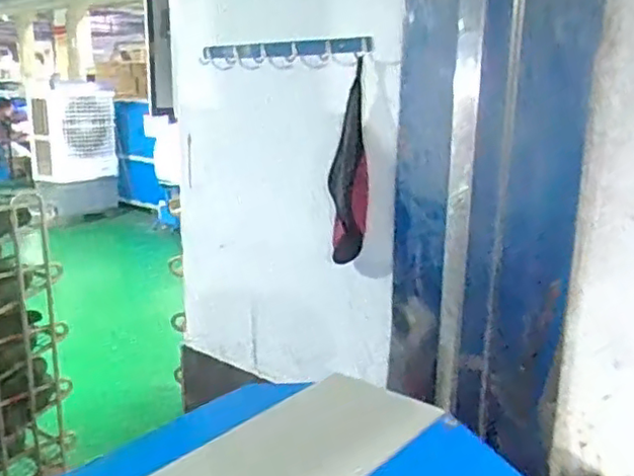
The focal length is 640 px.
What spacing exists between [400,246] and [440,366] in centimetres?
22.3

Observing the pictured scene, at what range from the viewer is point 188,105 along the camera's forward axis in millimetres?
1487

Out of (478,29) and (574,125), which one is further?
(478,29)

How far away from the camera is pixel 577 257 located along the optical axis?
942 millimetres

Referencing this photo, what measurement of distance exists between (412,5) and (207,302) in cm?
83.1

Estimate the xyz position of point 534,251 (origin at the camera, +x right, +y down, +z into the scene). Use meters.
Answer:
(0.332, 0.021, 0.983)

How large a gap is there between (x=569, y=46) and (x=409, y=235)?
0.401 metres

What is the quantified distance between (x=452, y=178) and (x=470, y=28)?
23.6cm

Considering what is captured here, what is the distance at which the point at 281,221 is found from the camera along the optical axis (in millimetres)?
1362

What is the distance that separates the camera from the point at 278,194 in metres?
1.359

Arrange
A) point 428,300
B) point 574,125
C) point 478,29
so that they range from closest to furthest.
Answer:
point 574,125 → point 478,29 → point 428,300

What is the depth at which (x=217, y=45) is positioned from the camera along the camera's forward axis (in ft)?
4.550

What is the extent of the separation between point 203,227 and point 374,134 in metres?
0.539

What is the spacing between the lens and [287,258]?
4.475 feet

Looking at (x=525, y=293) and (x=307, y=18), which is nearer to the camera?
(x=525, y=293)

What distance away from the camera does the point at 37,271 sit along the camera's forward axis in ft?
7.417

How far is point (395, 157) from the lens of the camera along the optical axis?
1.127 m

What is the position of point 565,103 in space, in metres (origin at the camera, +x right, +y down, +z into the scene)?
(0.352, -0.190, 0.911)

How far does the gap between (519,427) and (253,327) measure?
631 millimetres

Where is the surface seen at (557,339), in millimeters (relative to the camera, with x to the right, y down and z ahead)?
(369, 156, 987)

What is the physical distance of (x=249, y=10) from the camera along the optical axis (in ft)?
4.297

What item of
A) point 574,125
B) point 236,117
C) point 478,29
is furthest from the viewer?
point 236,117

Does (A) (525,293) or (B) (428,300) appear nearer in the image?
(A) (525,293)
